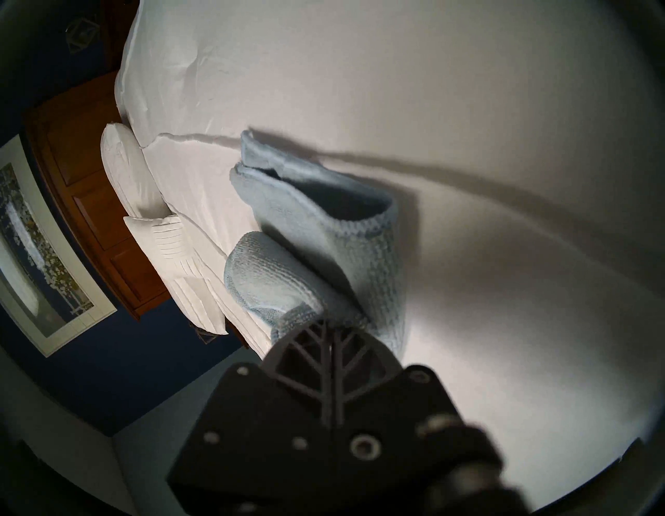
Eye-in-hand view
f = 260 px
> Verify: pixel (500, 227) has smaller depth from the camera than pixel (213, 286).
yes
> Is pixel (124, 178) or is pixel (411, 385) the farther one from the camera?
pixel (124, 178)
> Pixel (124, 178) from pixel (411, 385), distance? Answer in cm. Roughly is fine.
127
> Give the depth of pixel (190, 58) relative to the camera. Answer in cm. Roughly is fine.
19
